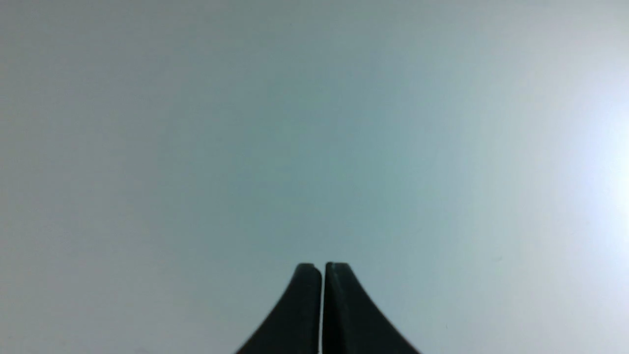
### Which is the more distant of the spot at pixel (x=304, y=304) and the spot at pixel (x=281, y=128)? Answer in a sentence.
Looking at the spot at pixel (x=304, y=304) and the spot at pixel (x=281, y=128), the one further back is the spot at pixel (x=281, y=128).

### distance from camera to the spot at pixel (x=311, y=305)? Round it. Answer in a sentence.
The depth at the spot at pixel (x=311, y=305) is 9 centimeters.

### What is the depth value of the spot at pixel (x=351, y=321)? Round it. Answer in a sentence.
From the look of it, the spot at pixel (x=351, y=321) is 8 centimeters from the camera.

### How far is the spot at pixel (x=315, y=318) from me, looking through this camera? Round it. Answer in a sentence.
Looking through the camera, the spot at pixel (x=315, y=318) is about 9 centimeters away.

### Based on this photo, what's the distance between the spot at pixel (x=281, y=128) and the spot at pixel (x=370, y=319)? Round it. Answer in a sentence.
The spot at pixel (x=281, y=128) and the spot at pixel (x=370, y=319) are 21 centimeters apart.

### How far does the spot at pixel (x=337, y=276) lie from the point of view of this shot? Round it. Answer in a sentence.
From where the picture was taken, the spot at pixel (x=337, y=276) is about 10 centimeters away.

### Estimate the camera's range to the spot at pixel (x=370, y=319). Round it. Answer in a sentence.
The spot at pixel (x=370, y=319) has a depth from the camera of 8 centimeters.

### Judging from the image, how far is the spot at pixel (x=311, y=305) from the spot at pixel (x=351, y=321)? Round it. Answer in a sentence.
The spot at pixel (x=311, y=305) and the spot at pixel (x=351, y=321) sit about 1 centimeter from each other.

